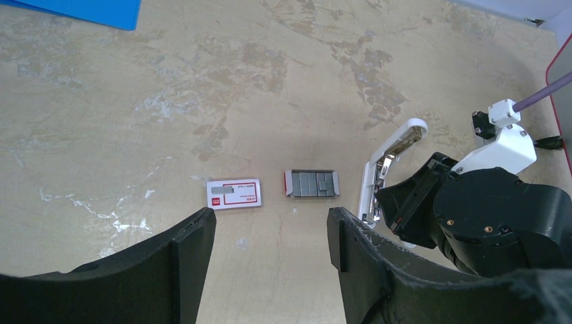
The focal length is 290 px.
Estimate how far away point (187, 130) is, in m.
0.40
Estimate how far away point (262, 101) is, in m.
0.44
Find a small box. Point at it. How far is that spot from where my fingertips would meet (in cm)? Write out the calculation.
Where the fingertips would meet: pixel (275, 214), depth ≈ 14.8 cm
Small box: pixel (231, 194), depth ≈ 37.4 cm
Ahead = object depth - fingertip depth = 37.4 - 14.8 = 22.6 cm
Right of the fingertips ≈ -6.8 cm
Down from the fingertips ≈ 1.3 cm
Straight-line distance = sqrt(ahead^2 + right^2 + down^2) = sqrt(22.6^2 + (-6.8)^2 + 1.3^2) = 23.6 cm
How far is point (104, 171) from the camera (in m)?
0.35
